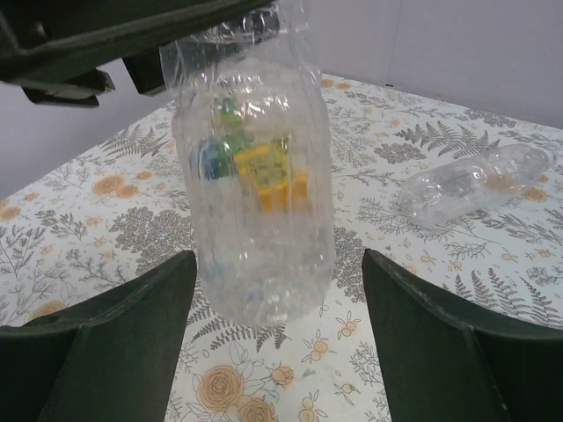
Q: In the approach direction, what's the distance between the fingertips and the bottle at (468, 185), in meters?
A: 0.243 m.
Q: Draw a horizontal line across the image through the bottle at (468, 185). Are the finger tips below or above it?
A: Below.
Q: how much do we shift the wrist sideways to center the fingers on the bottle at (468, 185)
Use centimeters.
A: 24.8 cm to the right.
